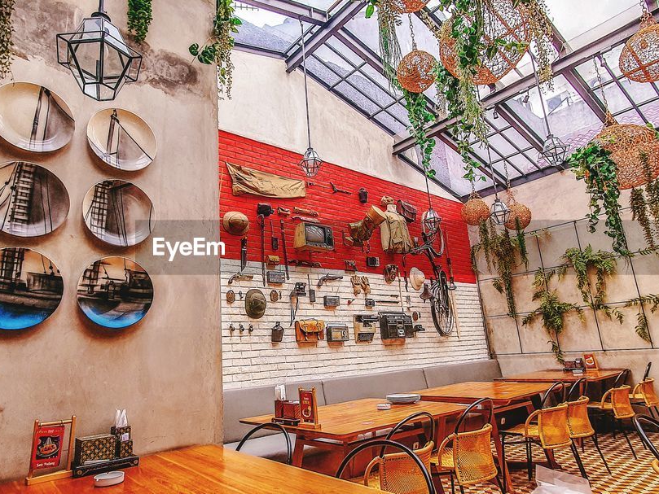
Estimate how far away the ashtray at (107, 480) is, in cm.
156.4
